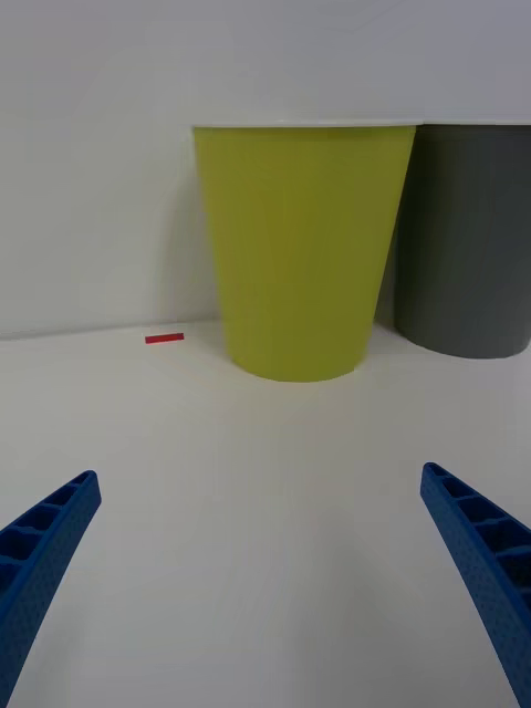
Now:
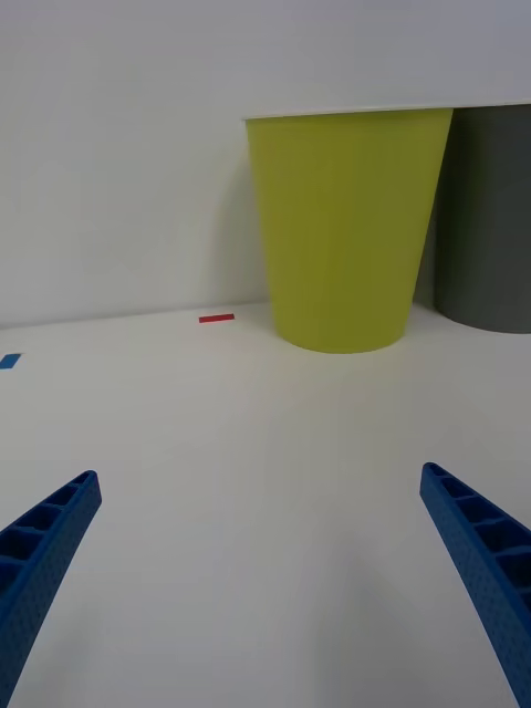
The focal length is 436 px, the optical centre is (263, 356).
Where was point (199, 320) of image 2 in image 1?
[145, 340]
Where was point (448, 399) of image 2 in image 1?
[411, 437]
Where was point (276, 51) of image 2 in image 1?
[229, 52]
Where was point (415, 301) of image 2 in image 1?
[375, 323]
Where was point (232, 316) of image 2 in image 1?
[182, 337]
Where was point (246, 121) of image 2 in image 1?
[194, 129]
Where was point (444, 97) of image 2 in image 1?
[406, 112]
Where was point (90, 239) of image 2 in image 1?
[21, 249]
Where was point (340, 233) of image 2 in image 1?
[296, 256]
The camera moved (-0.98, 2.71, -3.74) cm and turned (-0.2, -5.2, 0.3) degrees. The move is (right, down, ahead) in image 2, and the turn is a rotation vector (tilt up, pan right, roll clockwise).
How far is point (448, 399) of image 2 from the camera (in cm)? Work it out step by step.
Match in image 1: (411, 437)
Lens distortion: small
With the camera's turn undone = (411, 437) rotated by (0.2, 5.2, -0.3) degrees = (457, 437)
Shift in y = 437 - 399 = 38 px
Pixels from centre = 437 - 356 = 81 px
Depth = (focal length * move down - pixels from centre * move ahead) / shift = (436 * 2.71 - 81 * (-3.74)) / 38 = (1181.56 - (-302.94)) / 38 = 1484.5 / 38 = 39.1 cm
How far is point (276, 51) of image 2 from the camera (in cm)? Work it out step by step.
Match in image 1: (229, 52)
Lens distortion: small
With the camera's turn undone = (229, 52) rotated by (0.2, 5.2, -0.3) degrees = (267, 51)
Shift in x = 267 - 276 = -9 px, too small to triangulate
Depth: about 47.1 cm
